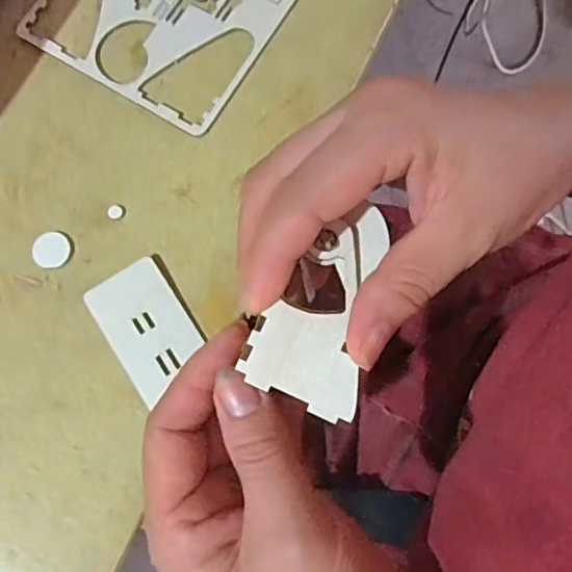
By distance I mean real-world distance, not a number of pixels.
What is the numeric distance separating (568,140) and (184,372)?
16.7 centimetres

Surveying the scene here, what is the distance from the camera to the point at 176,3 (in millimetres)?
387

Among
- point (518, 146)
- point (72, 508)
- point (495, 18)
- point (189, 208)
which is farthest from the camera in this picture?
point (495, 18)

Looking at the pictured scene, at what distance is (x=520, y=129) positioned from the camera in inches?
8.33

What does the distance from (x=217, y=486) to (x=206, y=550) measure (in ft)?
0.085

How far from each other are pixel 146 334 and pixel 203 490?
5.11 inches

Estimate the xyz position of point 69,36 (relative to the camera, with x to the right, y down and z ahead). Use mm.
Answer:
(-140, -160, 383)

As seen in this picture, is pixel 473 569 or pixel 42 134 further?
pixel 42 134

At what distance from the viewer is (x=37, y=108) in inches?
14.71

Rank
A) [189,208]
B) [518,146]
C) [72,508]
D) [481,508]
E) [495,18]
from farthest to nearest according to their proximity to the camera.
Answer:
[495,18] → [189,208] → [72,508] → [481,508] → [518,146]

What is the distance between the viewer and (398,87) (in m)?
0.198

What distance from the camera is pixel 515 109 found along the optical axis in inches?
8.34

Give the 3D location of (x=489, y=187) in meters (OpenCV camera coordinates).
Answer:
(0.072, -0.035, 0.209)

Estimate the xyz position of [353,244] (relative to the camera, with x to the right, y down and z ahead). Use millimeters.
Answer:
(26, -16, 231)

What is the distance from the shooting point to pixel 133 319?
339 millimetres

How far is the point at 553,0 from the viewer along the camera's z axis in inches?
48.35

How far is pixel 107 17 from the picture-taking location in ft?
1.261

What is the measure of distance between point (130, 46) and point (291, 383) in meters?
0.269

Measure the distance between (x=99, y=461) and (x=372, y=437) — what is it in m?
0.205

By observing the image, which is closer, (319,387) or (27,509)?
(319,387)

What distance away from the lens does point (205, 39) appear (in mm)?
381

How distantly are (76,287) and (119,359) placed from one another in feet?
0.165

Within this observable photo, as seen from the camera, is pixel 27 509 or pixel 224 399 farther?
pixel 27 509
